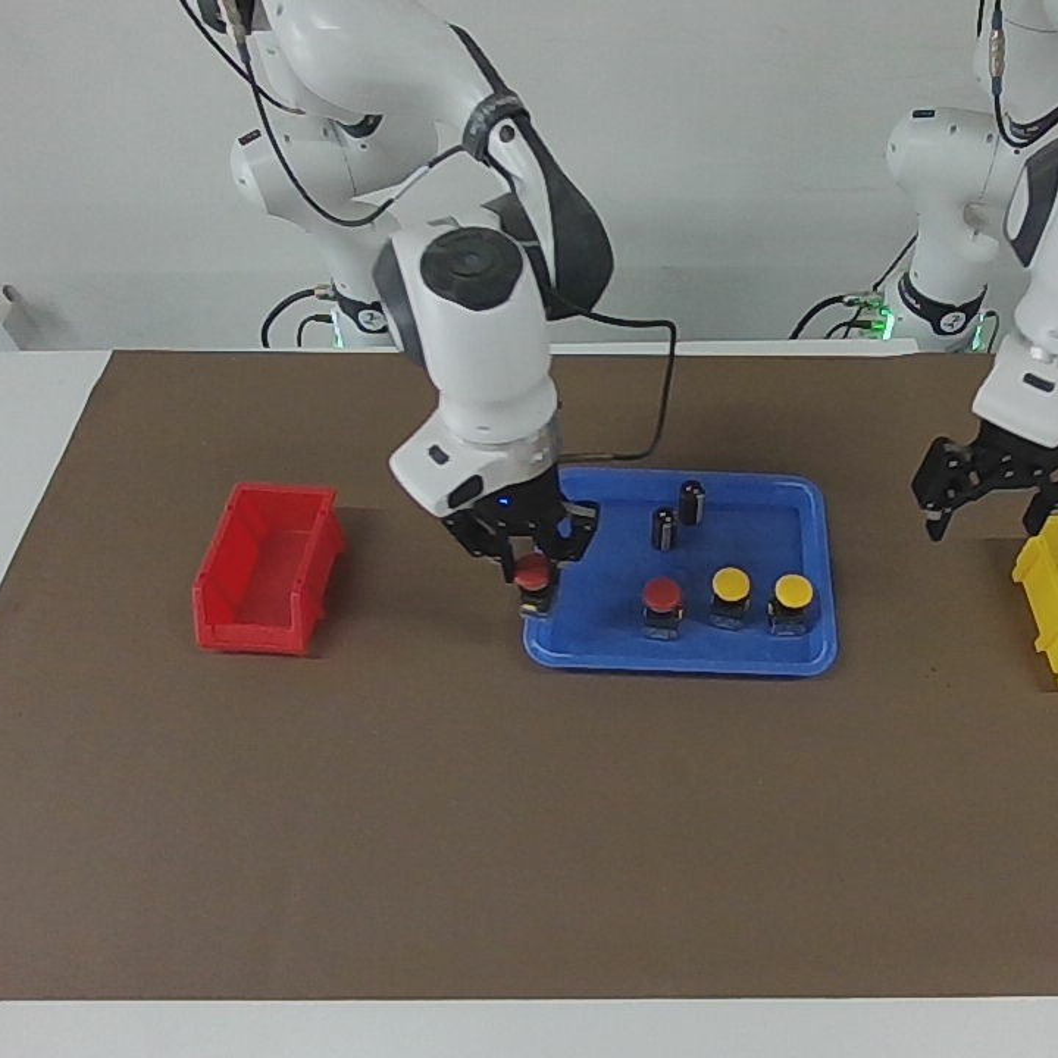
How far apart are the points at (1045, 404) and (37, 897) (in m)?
0.95
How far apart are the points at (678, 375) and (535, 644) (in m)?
0.46
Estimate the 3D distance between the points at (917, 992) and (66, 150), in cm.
187.8
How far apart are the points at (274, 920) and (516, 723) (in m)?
0.28
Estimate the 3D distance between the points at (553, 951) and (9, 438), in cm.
93.3
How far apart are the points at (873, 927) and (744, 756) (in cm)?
19.6
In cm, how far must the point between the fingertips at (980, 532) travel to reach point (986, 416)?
19.6
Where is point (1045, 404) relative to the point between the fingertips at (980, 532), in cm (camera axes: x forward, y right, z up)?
-18.4, -2.1, 8.9
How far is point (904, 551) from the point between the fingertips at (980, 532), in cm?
26.1
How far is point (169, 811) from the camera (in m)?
0.87
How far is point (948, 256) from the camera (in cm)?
123.2
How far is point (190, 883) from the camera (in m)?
0.83
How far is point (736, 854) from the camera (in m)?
0.86
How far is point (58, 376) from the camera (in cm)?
119.8
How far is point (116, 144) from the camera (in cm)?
162.0
